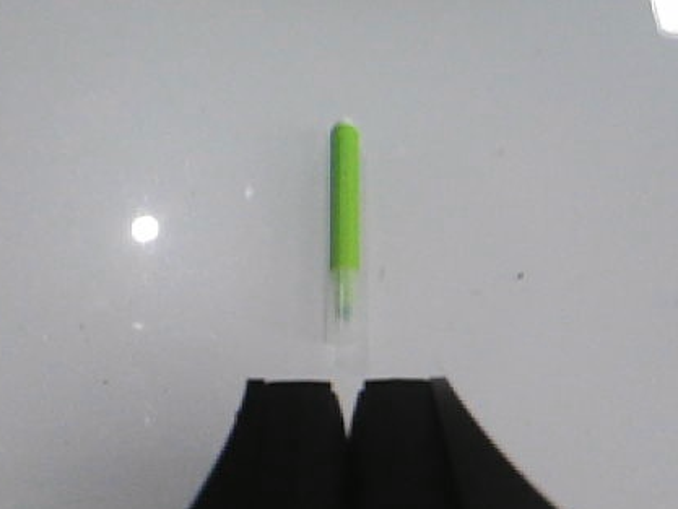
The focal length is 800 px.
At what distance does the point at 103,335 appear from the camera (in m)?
0.385

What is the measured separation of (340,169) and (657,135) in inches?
7.07

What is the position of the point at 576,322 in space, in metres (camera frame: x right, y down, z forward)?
(0.115, 0.033, 0.391)

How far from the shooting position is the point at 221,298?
39.6cm

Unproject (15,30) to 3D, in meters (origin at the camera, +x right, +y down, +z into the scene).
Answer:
(-0.197, -0.137, 0.485)

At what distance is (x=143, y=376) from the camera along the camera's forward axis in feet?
1.232

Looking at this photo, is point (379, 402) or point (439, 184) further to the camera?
point (439, 184)

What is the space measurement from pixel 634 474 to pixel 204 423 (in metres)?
0.191

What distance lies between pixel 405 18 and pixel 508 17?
63mm

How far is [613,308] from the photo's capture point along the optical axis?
395 mm

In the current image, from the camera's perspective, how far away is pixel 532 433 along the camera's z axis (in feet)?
1.195

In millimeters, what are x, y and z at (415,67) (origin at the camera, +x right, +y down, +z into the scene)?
(45, -111, 472)

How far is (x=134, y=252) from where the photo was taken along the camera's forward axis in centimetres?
40.9

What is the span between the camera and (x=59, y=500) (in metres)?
0.348

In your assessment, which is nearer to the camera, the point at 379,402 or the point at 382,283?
the point at 379,402

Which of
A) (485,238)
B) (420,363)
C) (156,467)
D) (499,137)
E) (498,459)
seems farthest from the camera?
(499,137)

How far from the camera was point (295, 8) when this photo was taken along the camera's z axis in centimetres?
49.6

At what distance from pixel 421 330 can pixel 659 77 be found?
220mm

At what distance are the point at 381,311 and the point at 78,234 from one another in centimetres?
16.1

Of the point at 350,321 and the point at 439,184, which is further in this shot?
the point at 439,184

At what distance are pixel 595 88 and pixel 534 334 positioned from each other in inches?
6.49

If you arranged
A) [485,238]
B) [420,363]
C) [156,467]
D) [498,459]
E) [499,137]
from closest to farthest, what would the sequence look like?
[498,459], [156,467], [420,363], [485,238], [499,137]

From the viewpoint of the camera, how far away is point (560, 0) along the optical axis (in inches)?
19.71
